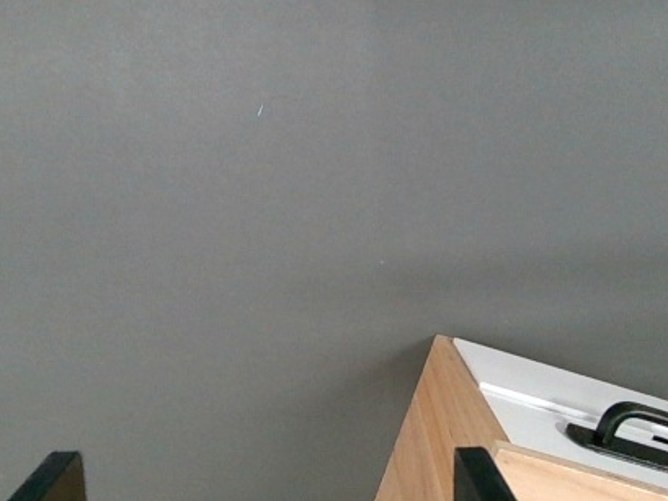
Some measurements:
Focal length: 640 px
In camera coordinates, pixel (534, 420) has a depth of 438 millimeters.
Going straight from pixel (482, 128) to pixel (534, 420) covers 246 millimeters.
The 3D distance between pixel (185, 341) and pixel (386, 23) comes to 331 millimeters.
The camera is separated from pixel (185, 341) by 580 millimeters.
